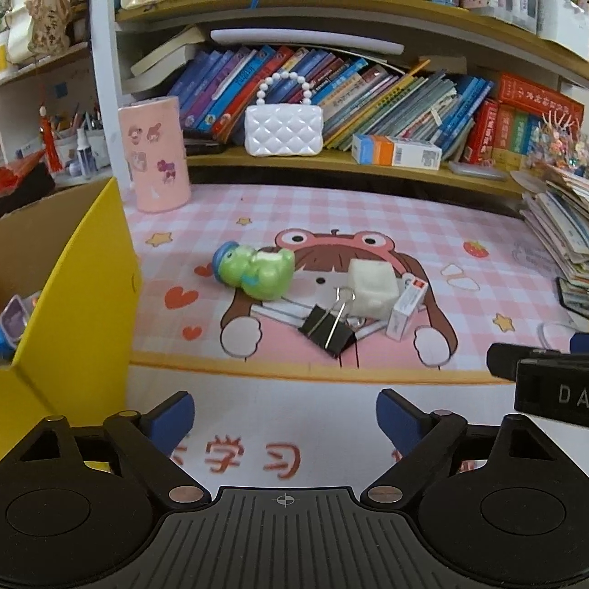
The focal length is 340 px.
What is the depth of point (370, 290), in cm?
27.4
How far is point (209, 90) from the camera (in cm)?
48.7
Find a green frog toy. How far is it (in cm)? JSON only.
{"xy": [256, 271], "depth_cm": 28.3}
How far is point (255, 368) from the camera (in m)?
0.250
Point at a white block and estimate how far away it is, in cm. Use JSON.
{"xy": [373, 289], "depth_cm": 27.6}
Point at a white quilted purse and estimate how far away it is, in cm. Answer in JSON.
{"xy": [284, 130], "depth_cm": 47.1}
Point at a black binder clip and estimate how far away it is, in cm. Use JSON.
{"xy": [327, 326], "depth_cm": 26.2}
